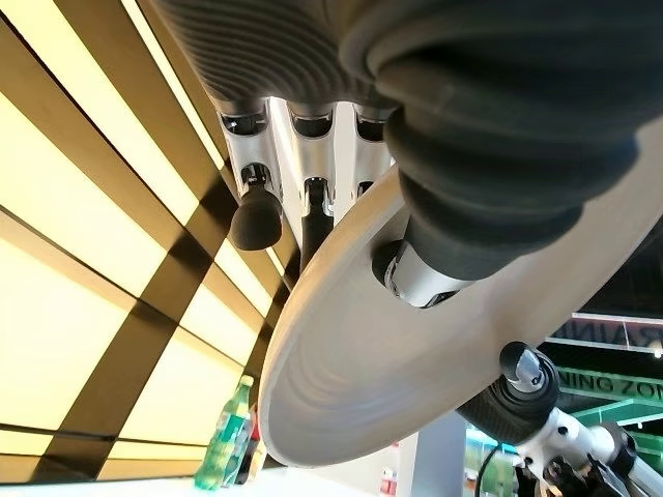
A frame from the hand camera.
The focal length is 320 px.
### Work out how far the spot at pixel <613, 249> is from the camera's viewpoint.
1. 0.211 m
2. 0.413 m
1

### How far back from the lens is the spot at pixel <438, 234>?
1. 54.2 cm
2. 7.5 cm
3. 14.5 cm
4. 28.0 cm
2

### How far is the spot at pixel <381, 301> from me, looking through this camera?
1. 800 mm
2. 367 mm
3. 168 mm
3

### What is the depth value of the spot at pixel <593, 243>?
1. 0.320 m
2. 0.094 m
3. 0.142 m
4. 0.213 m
4

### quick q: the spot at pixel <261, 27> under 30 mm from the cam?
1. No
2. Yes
1

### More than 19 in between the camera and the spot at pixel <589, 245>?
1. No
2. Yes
1

